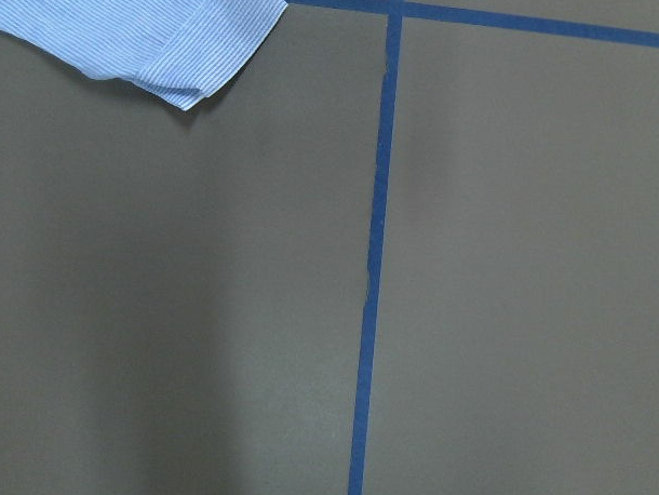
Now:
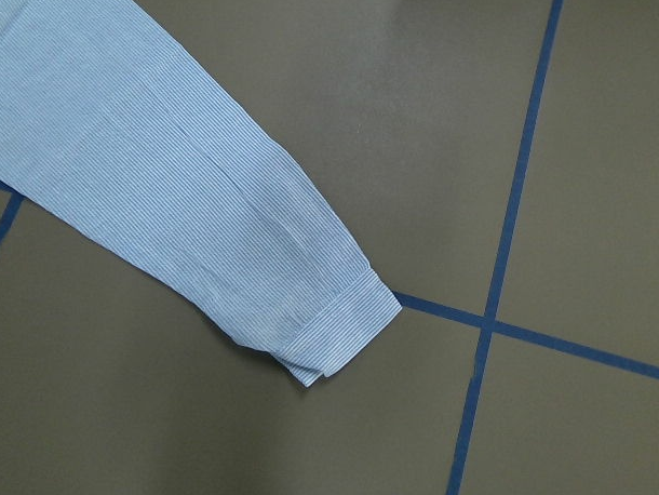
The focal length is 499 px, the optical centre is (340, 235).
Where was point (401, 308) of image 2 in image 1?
[286, 5]
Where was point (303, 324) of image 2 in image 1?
[165, 40]
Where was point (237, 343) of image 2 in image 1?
[87, 74]
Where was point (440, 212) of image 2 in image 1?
out of view
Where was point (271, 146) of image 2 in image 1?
out of view
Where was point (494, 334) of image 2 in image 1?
[405, 19]
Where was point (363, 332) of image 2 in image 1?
[244, 41]
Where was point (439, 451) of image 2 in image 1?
[357, 162]
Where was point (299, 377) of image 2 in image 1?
[174, 102]
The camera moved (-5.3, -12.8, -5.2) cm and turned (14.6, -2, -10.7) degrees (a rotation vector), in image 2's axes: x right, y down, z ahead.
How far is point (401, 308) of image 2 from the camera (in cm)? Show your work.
Same point in image 1: (286, 5)
Lens distortion: small
With the camera's turn undone = (286, 5) rotated by (-14.6, 2, 10.7) degrees = (336, 142)
Parallax in y = 142 - 308 = -166 px
Pixels from centre = 142 - 235 = -93 px
Depth = (focal length · move down - pixels from centre · move ahead) / parallax = (499 · (-12.8) - (-93) · (-5.2)) / (-166) = (-6387.2 - 483.6) / (-166) = -6870.8 / (-166) = 41.4 cm
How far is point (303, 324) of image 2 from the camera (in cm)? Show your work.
Same point in image 1: (165, 40)
Lens distortion: small
With the camera's turn undone = (165, 40) rotated by (-14.6, 2, 10.7) degrees = (220, 152)
Parallax in y = 152 - 324 = -172 px
Pixels from centre = 152 - 235 = -83 px
Depth = (focal length · move down - pixels from centre · move ahead) / parallax = (499 · (-12.8) - (-83) · (-5.2)) / (-172) = (-6387.2 - 431.6) / (-172) = -6818.8 / (-172) = 39.6 cm
